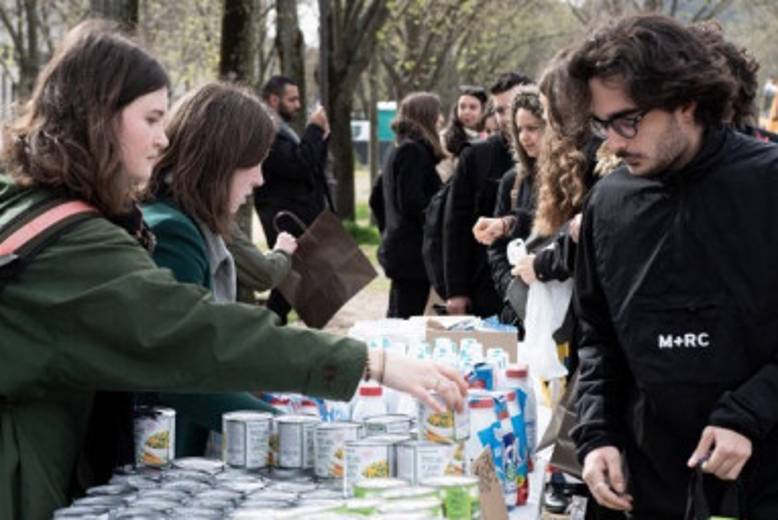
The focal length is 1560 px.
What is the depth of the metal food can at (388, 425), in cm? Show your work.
Endpoints: (362, 424), (415, 424)
Actual span ~ 14.3 cm
Span in pixels = 415 - 362 = 53 px
Distance = focal length * actual span / span in pixels = 1560 * 14.3 / 53 = 420.9 cm
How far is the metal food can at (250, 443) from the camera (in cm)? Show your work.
Endpoints: (248, 411), (248, 469)
Actual span ~ 15.7 cm
Span in pixels = 469 - 411 = 58 px
Distance = focal length * actual span / span in pixels = 1560 * 15.7 / 58 = 422.3 cm
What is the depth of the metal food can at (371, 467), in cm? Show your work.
Endpoints: (351, 441), (351, 494)
Actual span ~ 12.7 cm
Span in pixels = 494 - 441 = 53 px
Distance = focal length * actual span / span in pixels = 1560 * 12.7 / 53 = 373.8 cm
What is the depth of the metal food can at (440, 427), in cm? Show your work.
Endpoints: (417, 424), (468, 424)
Actual span ~ 13.8 cm
Span in pixels = 468 - 417 = 51 px
Distance = focal length * actual span / span in pixels = 1560 * 13.8 / 51 = 422.1 cm
